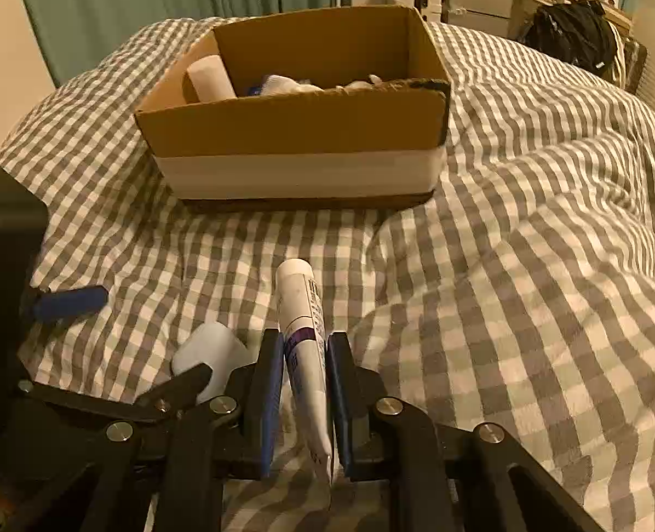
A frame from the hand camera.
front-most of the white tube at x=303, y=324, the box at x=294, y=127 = the white tube
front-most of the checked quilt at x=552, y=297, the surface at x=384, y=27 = the checked quilt at x=552, y=297
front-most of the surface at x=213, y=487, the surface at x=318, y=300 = the surface at x=213, y=487
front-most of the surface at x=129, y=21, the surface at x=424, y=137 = the surface at x=424, y=137
